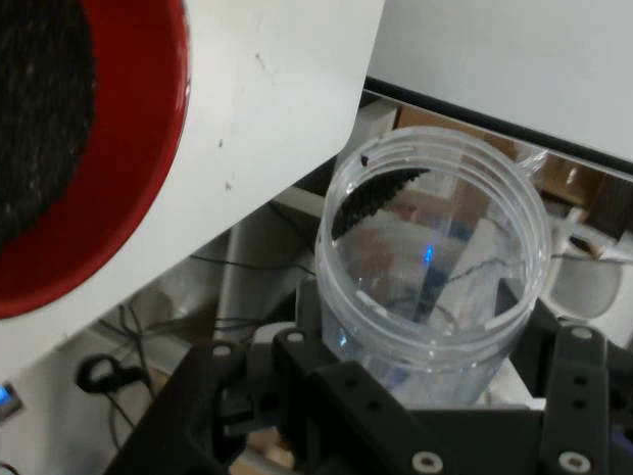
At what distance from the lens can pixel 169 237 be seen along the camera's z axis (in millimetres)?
446

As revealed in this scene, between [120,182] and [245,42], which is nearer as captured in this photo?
[120,182]

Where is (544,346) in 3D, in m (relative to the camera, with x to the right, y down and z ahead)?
(0.059, 0.029, 0.163)

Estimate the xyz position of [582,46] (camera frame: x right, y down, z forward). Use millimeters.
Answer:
(391, -282, 919)

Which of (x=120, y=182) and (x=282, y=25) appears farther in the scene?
(x=282, y=25)

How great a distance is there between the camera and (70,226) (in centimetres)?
28.1

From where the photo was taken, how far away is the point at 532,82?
96.6 cm

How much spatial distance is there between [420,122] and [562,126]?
12.11 inches

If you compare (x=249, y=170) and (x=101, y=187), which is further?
(x=249, y=170)

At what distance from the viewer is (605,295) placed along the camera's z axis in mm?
2086

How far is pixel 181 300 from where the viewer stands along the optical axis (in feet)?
5.103

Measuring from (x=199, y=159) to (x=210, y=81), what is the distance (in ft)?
0.188

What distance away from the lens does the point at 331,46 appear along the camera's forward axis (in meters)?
0.581

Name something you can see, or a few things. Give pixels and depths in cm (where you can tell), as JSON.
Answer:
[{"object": "white table", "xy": [283, 84], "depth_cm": 51.9}, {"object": "red bowl", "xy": [140, 196], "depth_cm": 29.2}, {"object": "jar", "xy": [435, 269]}]

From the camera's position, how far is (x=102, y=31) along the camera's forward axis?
27.0 cm

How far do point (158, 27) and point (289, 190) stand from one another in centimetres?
91.0

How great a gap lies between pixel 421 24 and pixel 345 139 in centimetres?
39.3

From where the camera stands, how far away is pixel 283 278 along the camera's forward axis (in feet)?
5.453
